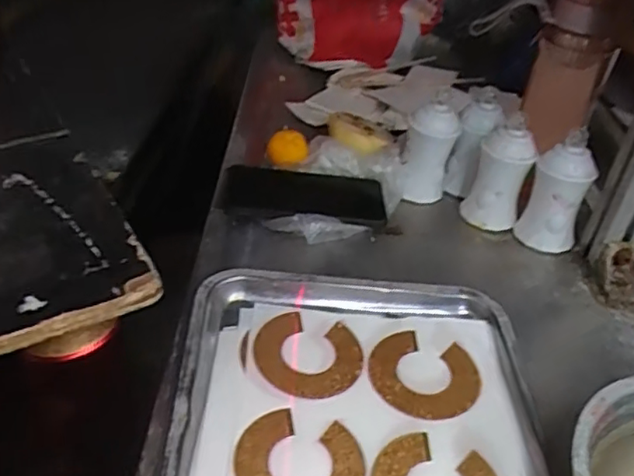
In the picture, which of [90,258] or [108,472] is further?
[108,472]

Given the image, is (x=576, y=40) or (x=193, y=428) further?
(x=576, y=40)

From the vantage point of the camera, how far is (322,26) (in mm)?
933

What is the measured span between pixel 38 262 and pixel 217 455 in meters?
0.18

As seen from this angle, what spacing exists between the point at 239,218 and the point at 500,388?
28.7cm

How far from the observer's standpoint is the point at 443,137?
0.65 meters

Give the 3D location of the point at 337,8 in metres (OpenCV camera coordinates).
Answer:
(0.030, -0.335, 0.904)

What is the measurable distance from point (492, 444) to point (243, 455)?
0.17 meters

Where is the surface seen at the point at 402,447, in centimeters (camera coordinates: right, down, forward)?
(5.8, 14.3, 42.3)

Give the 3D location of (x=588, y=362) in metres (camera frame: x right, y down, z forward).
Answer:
(0.236, 0.108, 0.537)

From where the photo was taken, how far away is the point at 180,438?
390 millimetres

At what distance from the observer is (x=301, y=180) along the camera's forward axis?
2.221 ft

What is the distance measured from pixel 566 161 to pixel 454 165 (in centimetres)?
13.0

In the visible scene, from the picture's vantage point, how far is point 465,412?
17.60 inches

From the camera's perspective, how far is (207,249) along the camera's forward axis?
580mm

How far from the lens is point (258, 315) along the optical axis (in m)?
0.51

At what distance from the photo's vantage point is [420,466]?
1.357ft

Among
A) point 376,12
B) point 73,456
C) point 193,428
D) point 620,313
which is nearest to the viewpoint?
point 193,428

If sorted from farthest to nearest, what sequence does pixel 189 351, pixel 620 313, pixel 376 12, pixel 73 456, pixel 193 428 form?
pixel 376 12 > pixel 620 313 > pixel 73 456 > pixel 189 351 > pixel 193 428

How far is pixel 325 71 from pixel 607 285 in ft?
1.65

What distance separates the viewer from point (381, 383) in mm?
468

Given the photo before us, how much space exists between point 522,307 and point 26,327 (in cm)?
42.4

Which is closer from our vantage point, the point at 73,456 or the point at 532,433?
the point at 532,433
